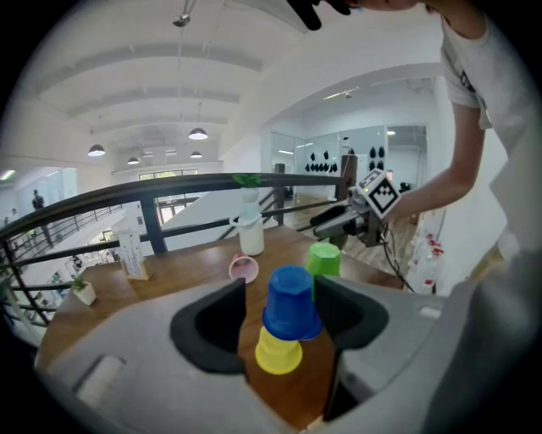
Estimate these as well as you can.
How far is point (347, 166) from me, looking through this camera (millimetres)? 1272 mm.
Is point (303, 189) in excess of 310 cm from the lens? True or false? True.
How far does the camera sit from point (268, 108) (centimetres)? 219 cm.
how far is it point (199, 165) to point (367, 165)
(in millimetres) 6217 mm.
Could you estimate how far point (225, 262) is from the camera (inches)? 15 in.
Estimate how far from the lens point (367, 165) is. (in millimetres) 2600 mm.
